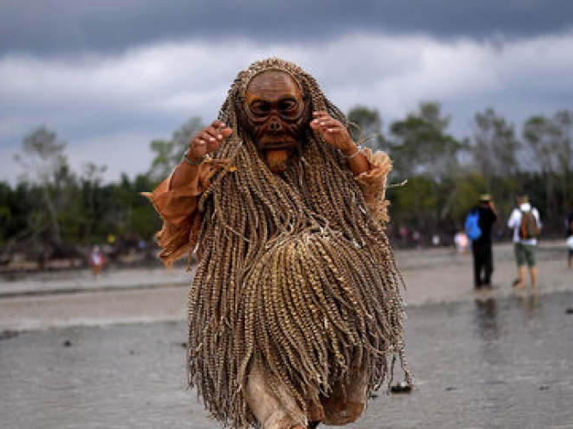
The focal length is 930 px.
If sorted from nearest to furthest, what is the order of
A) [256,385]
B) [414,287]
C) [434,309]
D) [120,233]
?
[256,385]
[434,309]
[414,287]
[120,233]

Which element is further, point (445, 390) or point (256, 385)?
point (445, 390)

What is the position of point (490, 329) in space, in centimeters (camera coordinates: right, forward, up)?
(250, 1141, -140)

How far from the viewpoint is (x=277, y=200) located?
4.70 metres

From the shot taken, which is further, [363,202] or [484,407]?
[484,407]

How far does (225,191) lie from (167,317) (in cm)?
1155

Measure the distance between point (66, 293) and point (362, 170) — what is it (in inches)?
832

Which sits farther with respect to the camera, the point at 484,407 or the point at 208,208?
the point at 484,407

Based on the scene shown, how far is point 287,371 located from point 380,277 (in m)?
0.69

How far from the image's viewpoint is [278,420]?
422cm

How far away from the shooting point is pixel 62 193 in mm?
76747

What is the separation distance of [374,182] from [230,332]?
1116 mm

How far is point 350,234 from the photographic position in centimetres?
468

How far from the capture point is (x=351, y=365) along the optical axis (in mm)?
4487

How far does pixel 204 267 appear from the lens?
15.3ft

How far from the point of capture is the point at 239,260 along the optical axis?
15.0 ft

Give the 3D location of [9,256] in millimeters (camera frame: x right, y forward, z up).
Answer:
(-13949, 47170, -2144)

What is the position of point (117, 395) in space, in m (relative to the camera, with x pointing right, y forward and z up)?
(-1.49, 8.22, -1.60)

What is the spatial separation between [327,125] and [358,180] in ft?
1.31

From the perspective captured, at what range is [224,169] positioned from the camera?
4712mm

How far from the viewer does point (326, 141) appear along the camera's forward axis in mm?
4742

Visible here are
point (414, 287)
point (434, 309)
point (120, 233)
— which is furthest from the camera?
point (120, 233)

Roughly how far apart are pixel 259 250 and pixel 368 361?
2.48ft
